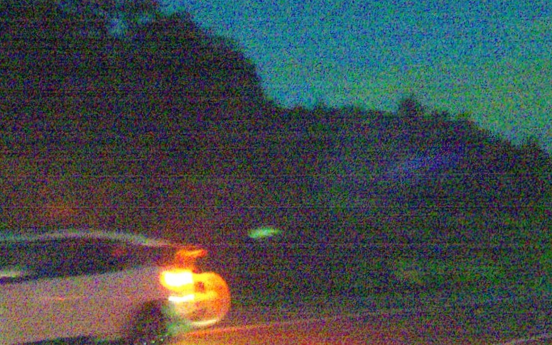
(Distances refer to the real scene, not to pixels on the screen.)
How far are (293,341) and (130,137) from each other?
22.3 metres

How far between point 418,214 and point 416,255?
28.2ft

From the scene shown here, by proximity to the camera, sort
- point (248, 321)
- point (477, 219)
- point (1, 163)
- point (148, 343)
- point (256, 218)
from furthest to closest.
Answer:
point (477, 219)
point (256, 218)
point (1, 163)
point (248, 321)
point (148, 343)

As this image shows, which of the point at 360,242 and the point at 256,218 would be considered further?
the point at 360,242

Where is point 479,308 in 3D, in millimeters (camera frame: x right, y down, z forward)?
(4561, 3063, 17551)

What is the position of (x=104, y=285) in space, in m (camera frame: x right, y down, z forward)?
(-1.91, 1.21, 7.69)

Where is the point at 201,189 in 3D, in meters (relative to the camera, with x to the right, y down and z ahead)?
(-2.83, 0.60, 26.84)

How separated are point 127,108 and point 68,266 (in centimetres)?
2332

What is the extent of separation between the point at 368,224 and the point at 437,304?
1356cm

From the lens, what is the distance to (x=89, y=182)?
23.2 metres

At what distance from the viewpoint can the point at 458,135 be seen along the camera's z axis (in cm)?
7568

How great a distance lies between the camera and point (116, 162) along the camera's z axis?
80.6 ft

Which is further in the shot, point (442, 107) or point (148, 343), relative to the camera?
point (442, 107)

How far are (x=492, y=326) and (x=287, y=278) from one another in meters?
8.82

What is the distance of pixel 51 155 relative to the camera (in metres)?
26.5

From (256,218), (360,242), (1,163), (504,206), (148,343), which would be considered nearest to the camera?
(148,343)

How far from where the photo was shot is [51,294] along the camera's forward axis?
7123 millimetres

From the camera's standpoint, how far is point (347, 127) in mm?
57958

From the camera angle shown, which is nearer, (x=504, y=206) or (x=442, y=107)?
(x=504, y=206)

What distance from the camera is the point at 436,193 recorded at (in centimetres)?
4571

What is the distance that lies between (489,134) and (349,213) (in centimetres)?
5363

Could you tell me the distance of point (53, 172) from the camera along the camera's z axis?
21.9 meters

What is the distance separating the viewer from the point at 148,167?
83.0 ft
